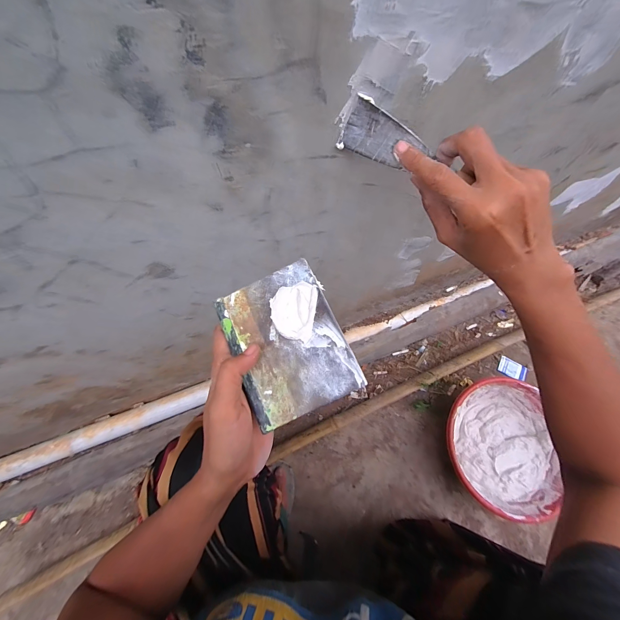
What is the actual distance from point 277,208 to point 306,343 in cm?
14.0

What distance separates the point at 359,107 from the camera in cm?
22.0

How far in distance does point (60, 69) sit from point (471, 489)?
749 millimetres

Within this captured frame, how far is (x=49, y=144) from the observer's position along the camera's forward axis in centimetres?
17.1

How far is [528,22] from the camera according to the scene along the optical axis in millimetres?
214

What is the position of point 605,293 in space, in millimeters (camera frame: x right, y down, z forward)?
(764, -42, 751)

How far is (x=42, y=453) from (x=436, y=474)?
85.3cm

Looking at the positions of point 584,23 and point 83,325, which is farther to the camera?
point 83,325

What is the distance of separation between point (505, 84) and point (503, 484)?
70.1 centimetres

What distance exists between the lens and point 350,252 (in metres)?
0.419

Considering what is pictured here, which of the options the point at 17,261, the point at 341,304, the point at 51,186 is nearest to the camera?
the point at 51,186

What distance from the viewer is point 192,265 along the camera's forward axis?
12.31 inches

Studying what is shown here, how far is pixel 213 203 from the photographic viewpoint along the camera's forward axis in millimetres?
253

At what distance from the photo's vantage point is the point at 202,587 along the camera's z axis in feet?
0.998

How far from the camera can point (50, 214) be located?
20.8 centimetres

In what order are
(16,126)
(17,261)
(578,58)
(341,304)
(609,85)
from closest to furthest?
1. (16,126)
2. (17,261)
3. (578,58)
4. (609,85)
5. (341,304)

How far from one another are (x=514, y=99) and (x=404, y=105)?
12.4 cm

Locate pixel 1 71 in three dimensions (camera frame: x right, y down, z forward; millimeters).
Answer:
(-148, -114, 139)

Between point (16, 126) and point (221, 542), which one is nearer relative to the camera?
point (16, 126)

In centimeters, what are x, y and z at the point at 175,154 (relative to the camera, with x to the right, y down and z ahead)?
(-9.5, -11.0, 20.6)

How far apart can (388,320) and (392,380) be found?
0.484 feet

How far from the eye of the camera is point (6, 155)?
0.168 metres

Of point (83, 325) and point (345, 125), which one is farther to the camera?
point (83, 325)
